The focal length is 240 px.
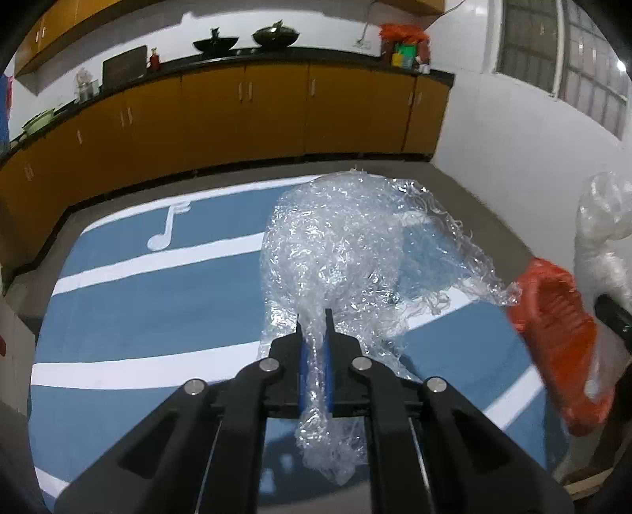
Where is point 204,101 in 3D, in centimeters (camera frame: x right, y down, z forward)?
(-65.2, -91.6, 108.7)

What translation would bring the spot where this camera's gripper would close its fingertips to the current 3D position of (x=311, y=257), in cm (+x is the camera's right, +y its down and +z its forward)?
(-0.2, -3.6, 0.3)

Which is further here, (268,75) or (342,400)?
(268,75)

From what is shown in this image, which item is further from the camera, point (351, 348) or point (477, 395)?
point (477, 395)

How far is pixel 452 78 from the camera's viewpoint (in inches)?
51.48

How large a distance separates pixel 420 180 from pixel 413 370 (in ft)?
5.582

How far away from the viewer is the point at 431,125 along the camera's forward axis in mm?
1605

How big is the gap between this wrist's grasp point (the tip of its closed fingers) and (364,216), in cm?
6.8

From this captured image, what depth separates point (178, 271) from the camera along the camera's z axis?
227 millimetres

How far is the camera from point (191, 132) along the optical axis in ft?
3.906

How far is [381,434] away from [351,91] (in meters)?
1.701

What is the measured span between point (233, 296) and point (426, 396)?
0.606ft

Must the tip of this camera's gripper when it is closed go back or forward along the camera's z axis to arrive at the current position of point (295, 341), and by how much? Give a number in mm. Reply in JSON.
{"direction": "back", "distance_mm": 39}

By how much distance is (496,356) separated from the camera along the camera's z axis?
0.564 feet

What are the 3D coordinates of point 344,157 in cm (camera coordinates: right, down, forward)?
(21.7, -76.5, 170.7)

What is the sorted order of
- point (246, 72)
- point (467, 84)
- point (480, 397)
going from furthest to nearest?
point (467, 84) → point (246, 72) → point (480, 397)

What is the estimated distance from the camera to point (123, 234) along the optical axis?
26.4 centimetres

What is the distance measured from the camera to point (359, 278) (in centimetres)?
13.1

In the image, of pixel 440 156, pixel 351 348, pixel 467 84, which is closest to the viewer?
pixel 351 348

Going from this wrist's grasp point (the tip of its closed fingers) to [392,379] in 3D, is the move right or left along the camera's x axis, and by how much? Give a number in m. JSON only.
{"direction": "right", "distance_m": 0.025}

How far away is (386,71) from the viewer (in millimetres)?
1225

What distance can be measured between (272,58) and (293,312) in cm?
150.3

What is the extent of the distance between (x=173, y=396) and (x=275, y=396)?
32 millimetres

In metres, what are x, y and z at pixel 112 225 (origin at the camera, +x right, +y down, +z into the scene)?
(-0.318, -0.052, 0.278)

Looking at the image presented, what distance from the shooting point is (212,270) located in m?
0.231

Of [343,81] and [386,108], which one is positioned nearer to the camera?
[343,81]
